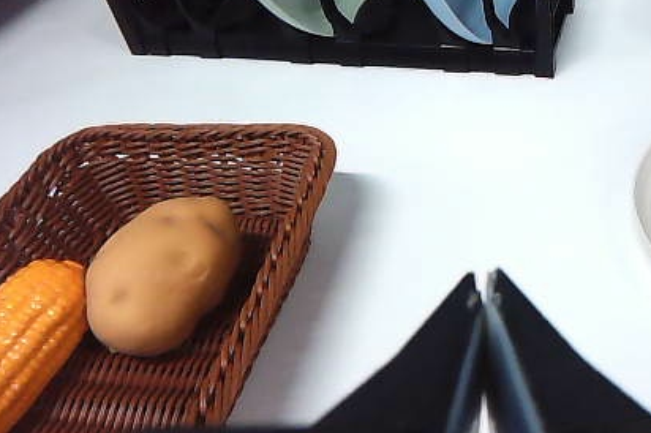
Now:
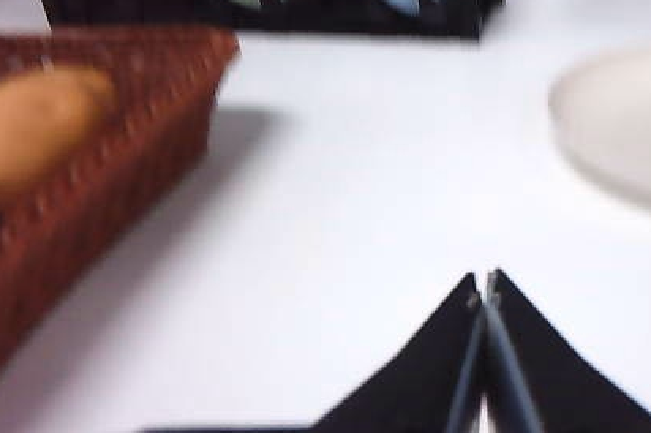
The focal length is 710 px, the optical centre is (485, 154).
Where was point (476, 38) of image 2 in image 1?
[551, 73]
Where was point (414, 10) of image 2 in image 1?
[486, 40]
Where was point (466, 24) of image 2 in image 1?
[541, 60]
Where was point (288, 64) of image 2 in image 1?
[367, 104]
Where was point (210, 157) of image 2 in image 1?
[314, 242]
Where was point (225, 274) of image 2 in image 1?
hidden
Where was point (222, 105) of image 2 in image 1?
hidden
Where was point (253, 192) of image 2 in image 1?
[360, 291]
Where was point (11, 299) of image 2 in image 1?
out of view
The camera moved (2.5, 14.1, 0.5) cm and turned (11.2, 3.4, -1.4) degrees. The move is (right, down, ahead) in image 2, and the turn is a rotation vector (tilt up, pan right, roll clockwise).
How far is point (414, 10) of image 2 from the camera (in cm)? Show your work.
Match in image 1: (486, 40)
Lens distortion: small
With the camera's turn undone = (486, 40) rotated by (-11.2, -3.4, 1.4) degrees = (445, 179)
Disparity in y = 179 - 10 = 169 px
Pixels from centre = 179 - 154 = 25 px
Depth = (focal length × move down - pixels from centre × move ahead) / disparity = (710 × 14.1 - 25 × 0.5) / 169 = (10011 - 12.5) / 169 = 9998.5 / 169 = 59.2 cm
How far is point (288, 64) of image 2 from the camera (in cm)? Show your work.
Match in image 1: (367, 104)
Lens distortion: small
With the camera's turn undone = (367, 104) rotated by (-11.2, -3.4, 1.4) degrees = (322, 240)
Disparity in y = 240 - 64 = 176 px
Pixels from centre = 240 - 154 = 86 px
Depth = (focal length × move down - pixels from centre × move ahead) / disparity = (710 × 14.1 - 86 × 0.5) / 176 = (10011 - 43) / 176 = 9968 / 176 = 56.6 cm
